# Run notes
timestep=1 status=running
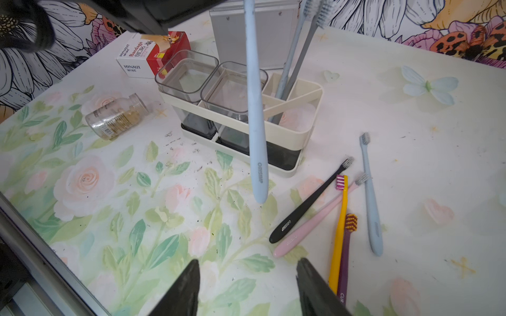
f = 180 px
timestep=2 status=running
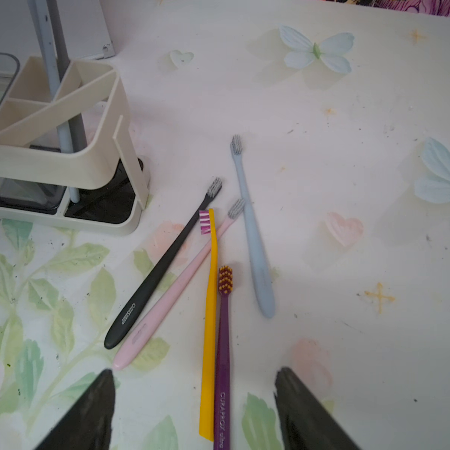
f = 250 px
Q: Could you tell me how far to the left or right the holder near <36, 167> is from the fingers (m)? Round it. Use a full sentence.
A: The off-center distance of the holder near <36, 167> from the gripper centerline is 0.11 m to the left.
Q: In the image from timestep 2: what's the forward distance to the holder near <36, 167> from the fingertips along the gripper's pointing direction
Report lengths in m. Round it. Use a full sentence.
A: Only counting the approach direction, the holder near <36, 167> is forward of the fingertip plane by 0.10 m.
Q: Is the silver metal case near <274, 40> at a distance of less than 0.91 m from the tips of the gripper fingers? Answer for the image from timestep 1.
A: yes
